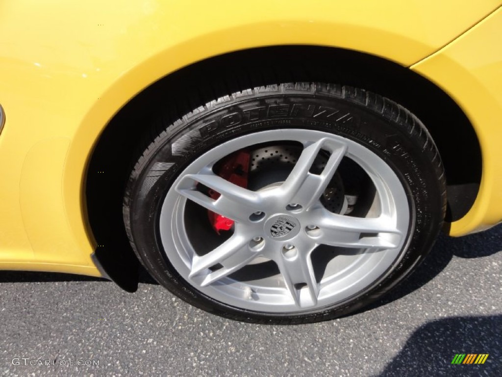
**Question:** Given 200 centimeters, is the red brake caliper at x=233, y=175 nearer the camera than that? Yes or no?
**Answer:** yes

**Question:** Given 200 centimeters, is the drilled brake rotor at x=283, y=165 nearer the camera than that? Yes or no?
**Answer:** yes

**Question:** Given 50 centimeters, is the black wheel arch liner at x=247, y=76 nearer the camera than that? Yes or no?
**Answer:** no

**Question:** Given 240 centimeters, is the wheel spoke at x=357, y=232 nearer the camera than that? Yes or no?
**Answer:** yes

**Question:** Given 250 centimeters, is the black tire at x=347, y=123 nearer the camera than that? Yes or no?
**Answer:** yes

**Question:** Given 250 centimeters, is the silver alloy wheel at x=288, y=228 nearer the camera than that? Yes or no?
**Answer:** yes

